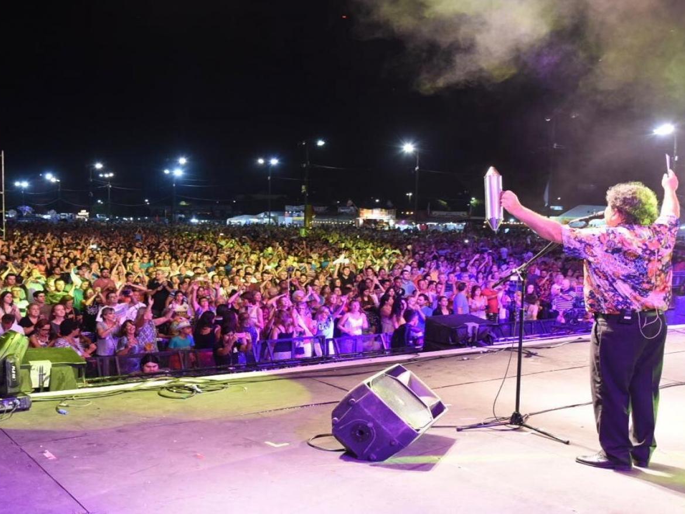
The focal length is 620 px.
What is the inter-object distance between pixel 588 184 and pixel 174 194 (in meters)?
31.6

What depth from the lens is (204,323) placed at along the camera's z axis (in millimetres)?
7597

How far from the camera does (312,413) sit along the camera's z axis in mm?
4523

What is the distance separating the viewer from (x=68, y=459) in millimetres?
3488

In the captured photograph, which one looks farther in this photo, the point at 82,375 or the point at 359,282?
the point at 359,282

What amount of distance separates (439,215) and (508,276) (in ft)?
230

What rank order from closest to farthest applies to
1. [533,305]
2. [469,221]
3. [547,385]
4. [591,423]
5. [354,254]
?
[591,423], [547,385], [533,305], [354,254], [469,221]

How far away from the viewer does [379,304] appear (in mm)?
9469

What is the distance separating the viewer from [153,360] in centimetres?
674

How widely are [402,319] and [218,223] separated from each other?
55640mm

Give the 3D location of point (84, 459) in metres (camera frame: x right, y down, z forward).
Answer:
(-1.46, 1.15, 3.50)

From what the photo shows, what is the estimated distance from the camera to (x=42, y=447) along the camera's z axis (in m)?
3.70

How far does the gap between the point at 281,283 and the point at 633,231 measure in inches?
291

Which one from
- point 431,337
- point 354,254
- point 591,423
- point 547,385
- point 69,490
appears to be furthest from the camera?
point 354,254

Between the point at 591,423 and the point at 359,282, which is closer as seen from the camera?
the point at 591,423

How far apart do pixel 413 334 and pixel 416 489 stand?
5.58 metres

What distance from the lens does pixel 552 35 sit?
7150 millimetres

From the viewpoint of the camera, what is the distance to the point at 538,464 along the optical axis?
350cm

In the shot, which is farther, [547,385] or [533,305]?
[533,305]

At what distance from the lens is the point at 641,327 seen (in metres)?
3.35

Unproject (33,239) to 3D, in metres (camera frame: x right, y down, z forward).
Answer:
(-10.34, -0.58, 20.64)

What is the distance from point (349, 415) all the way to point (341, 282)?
8404mm

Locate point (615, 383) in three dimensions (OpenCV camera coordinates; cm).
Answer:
(151, 70, 341)
